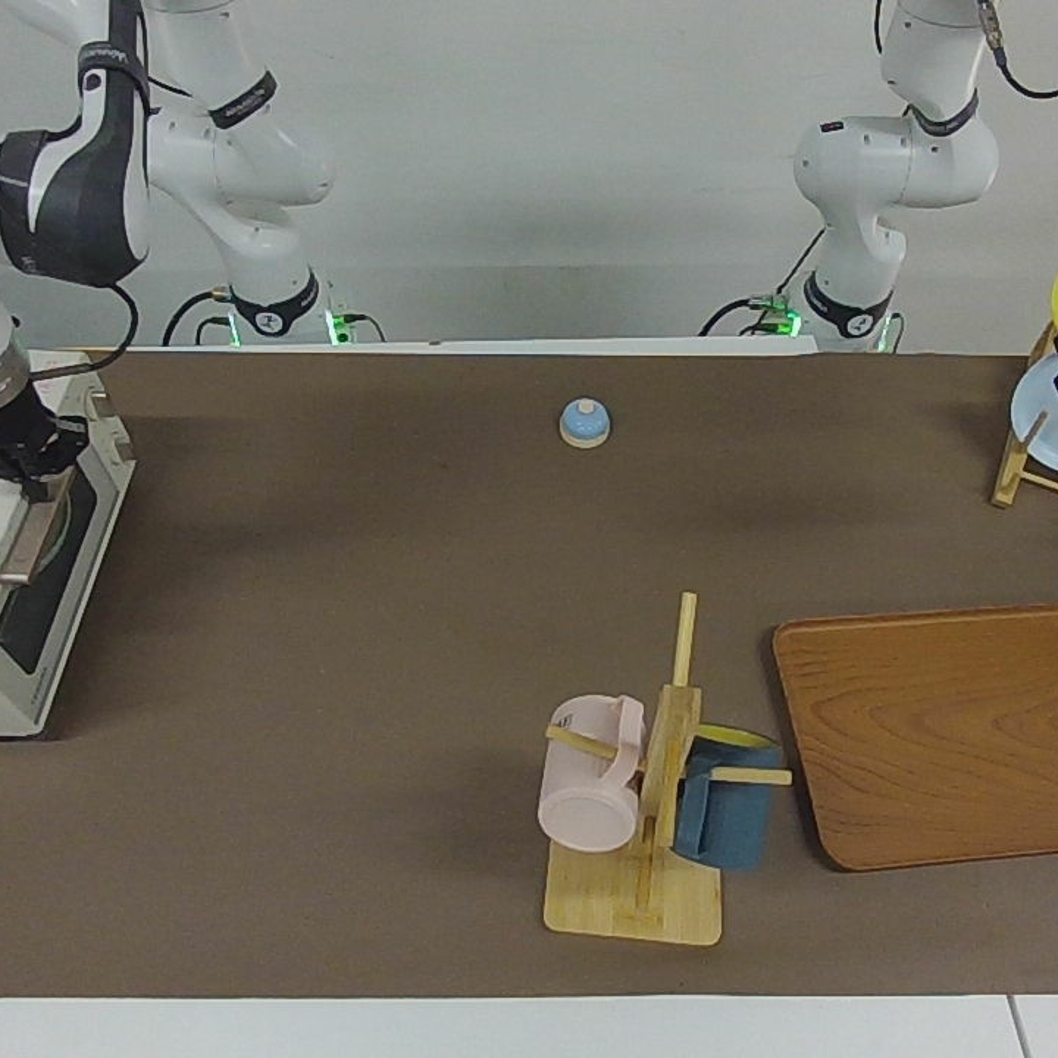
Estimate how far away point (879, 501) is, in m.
1.102
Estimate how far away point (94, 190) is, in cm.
62.9
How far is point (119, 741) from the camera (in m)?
0.912
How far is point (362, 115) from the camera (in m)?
1.608
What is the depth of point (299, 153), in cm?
107.8
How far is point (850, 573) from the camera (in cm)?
104.3
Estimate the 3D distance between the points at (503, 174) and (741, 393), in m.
0.779
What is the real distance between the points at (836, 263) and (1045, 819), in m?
0.759
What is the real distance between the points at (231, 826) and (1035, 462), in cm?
100.1
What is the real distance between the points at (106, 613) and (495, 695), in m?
0.442
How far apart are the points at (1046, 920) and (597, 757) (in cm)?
47.4
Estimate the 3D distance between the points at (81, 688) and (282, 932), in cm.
34.4
